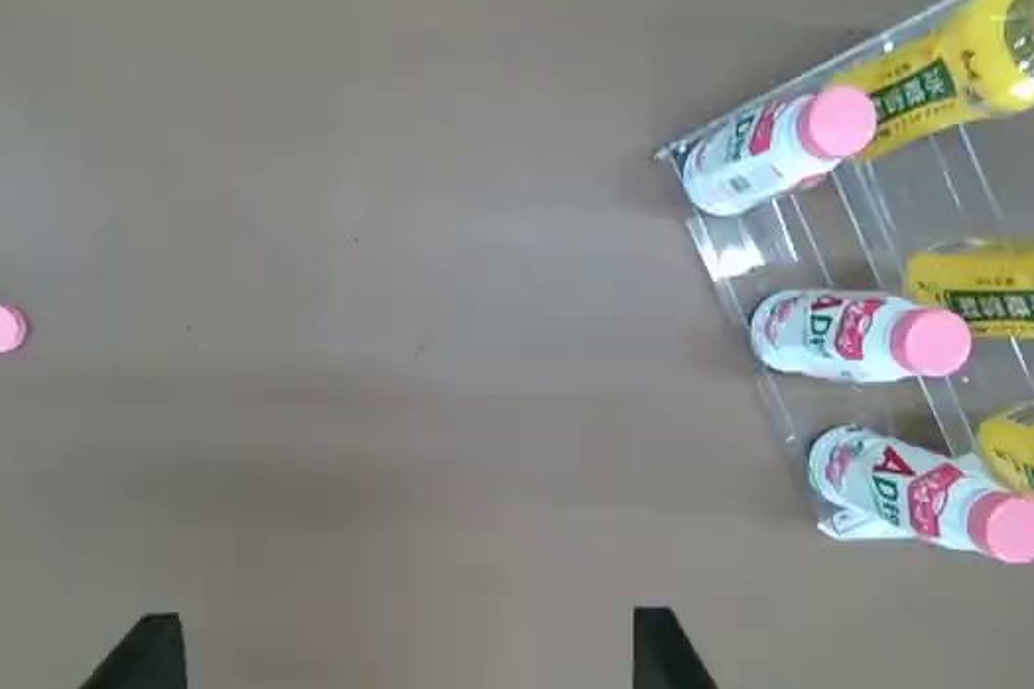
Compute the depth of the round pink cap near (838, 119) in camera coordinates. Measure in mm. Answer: approx. 428 mm
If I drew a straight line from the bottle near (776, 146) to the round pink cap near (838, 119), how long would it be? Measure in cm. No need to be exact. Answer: approx. 4 cm
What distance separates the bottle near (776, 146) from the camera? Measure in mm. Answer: approx. 464 mm
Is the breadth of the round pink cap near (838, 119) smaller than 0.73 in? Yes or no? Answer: no
